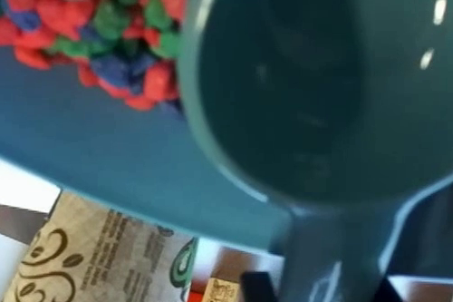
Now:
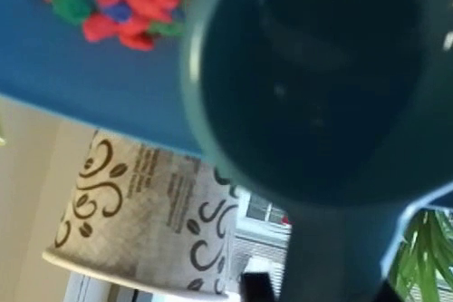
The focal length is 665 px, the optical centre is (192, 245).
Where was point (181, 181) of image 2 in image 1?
[138, 278]
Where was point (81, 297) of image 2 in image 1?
out of view
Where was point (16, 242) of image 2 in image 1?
out of view
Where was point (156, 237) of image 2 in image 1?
out of view
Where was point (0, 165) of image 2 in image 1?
out of view
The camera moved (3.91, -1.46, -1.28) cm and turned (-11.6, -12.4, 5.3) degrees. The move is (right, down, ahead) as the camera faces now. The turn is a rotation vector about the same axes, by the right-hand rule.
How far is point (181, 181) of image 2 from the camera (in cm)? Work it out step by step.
Match in image 1: (138, 278)
Lens distortion: small
Without the rotation = (138, 278) rotated by (11.6, 12.4, -5.3) degrees = (280, 140)
Parallax in x = 280 − 181 = 99 px
Pixels from centre = 280 − 192 = 88 px
Depth = (focal length × move right − pixels from centre × move ahead) / parallax = (665 × 3.91 − 88 × (-1.28)) / 99 = (2600.15 − (-112.64)) / 99 = 2712.79 / 99 = 27.4 cm
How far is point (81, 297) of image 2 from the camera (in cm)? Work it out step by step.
Match in image 1: out of view, so can't triangulate
Depth ≈ 168.4 cm
